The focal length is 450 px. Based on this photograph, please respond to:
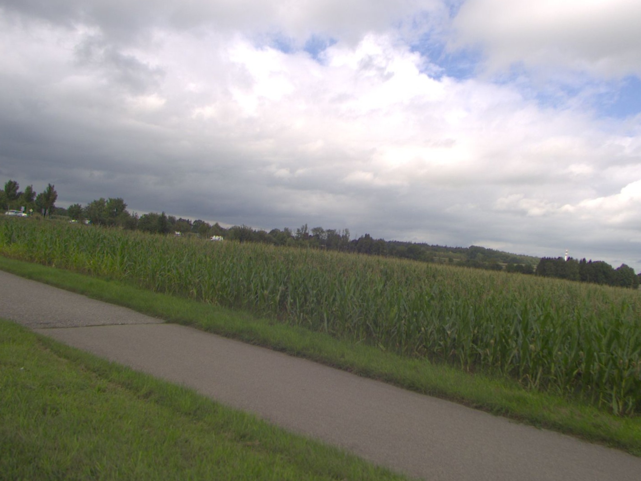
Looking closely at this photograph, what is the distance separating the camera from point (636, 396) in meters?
7.20

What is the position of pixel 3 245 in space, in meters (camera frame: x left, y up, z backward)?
(13.31, -0.22, -19.08)

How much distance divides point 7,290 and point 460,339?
35.6 ft

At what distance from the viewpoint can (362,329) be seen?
9472mm

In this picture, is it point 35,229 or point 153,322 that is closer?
point 153,322

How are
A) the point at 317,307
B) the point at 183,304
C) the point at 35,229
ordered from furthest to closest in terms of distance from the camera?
the point at 35,229, the point at 317,307, the point at 183,304

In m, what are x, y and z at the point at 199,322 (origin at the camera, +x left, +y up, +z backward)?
(2.61, -1.71, -9.65)

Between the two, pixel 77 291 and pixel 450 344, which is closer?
pixel 450 344

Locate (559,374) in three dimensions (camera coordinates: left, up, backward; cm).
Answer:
(-429, -232, -783)

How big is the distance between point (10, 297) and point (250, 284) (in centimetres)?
581

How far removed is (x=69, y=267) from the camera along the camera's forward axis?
16120 mm

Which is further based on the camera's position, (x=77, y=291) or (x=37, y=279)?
(x=37, y=279)

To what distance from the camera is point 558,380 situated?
26.1ft

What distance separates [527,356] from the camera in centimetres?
765

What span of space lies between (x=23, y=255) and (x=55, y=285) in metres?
6.46

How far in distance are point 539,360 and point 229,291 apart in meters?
7.50

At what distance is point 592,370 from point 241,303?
28.9ft

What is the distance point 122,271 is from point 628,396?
13.4 m

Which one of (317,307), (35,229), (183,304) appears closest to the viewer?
(183,304)

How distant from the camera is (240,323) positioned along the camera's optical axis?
928 centimetres

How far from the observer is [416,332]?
8.80 metres

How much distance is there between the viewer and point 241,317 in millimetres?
9954

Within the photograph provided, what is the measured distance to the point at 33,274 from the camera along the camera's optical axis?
14012mm
